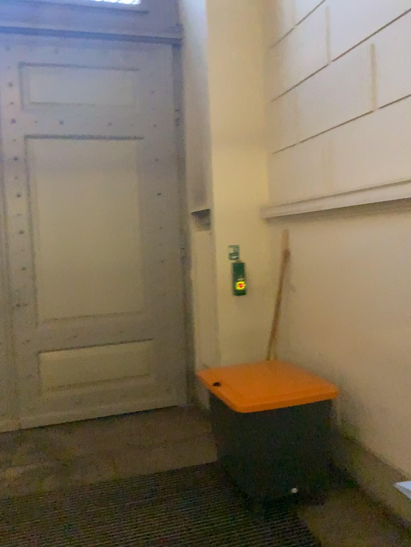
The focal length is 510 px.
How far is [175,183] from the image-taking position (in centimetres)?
464

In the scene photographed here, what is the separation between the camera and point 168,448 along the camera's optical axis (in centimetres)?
380

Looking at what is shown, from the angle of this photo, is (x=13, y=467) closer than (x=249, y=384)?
No

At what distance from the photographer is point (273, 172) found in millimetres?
3935

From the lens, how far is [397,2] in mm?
2488

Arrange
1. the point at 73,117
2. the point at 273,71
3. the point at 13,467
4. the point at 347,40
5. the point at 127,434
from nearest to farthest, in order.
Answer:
the point at 347,40
the point at 13,467
the point at 273,71
the point at 127,434
the point at 73,117

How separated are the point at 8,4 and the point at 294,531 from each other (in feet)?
14.4

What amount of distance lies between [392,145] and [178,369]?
117 inches

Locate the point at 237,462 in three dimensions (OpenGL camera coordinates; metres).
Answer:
(0.18, -1.07, -2.87)

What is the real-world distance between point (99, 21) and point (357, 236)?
9.96ft

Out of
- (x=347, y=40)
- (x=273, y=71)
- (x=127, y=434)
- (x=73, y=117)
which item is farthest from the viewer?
(x=73, y=117)

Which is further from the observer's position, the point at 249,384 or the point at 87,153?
the point at 87,153

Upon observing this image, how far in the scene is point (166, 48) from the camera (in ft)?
15.0

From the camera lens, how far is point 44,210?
438 centimetres

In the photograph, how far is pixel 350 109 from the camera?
285cm

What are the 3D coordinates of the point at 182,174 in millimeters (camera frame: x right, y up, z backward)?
(-205, 895, -4576)

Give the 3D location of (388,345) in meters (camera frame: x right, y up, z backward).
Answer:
(0.96, -0.38, -2.66)

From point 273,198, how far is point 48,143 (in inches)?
78.2

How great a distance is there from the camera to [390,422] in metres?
2.69

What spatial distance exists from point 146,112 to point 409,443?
11.3ft

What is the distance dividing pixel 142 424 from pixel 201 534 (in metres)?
1.71

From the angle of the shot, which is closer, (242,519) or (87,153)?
(242,519)

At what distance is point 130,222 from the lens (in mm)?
4610
